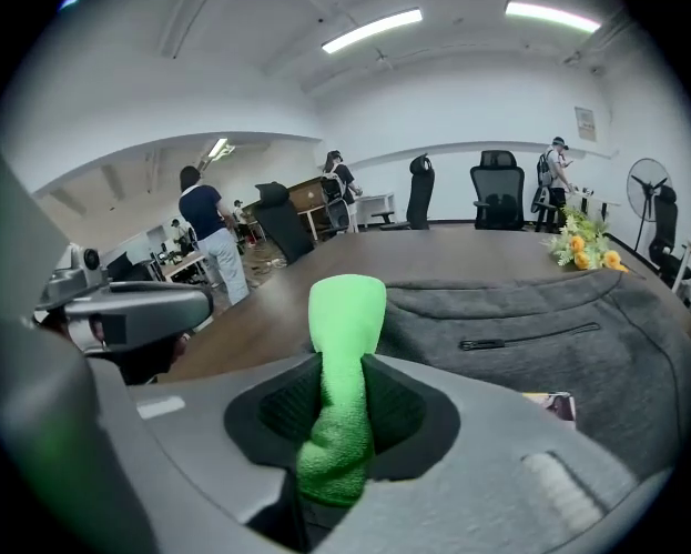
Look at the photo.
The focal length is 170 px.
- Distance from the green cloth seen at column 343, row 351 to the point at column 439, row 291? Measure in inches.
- Close to 6.1 in.
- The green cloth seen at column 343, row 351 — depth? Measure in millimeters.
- It's 99 mm away.
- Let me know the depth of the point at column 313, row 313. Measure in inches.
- Roughly 4.8 in from the viewpoint.
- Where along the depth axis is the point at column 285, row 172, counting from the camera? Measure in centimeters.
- The point at column 285, row 172 sits about 365.7 cm away.
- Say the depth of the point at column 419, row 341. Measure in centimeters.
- About 15.0 cm from the camera.
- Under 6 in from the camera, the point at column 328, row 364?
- yes
